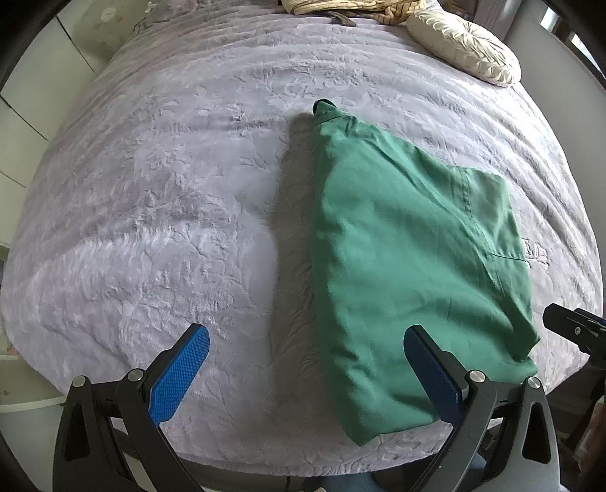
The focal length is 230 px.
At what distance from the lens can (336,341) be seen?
17.0 cm

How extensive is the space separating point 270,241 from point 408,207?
14.4 cm

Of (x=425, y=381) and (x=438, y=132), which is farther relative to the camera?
(x=438, y=132)

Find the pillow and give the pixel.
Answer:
(464, 45)

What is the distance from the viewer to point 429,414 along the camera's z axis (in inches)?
5.47

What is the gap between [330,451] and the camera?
18.2 cm

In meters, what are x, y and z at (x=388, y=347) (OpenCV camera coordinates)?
(0.065, 0.070, 0.164)

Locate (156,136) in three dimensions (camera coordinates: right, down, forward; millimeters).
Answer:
(-247, -202, 288)

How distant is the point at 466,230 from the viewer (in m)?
0.199

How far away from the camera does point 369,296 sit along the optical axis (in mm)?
181

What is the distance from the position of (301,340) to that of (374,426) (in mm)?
107

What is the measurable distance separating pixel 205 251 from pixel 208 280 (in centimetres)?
3.3

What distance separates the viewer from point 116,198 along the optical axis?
0.861ft

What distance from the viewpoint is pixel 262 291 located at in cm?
22.7

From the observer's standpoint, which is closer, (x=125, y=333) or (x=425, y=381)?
(x=425, y=381)

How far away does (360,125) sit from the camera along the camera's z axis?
0.770 ft

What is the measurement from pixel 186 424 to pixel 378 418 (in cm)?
21.0

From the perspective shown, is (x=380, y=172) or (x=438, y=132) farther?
(x=438, y=132)
